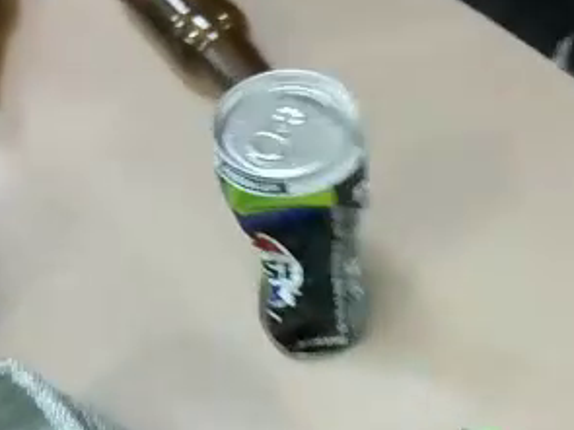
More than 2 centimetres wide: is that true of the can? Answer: yep
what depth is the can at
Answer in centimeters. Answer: Somewhere near 24.3 centimetres.
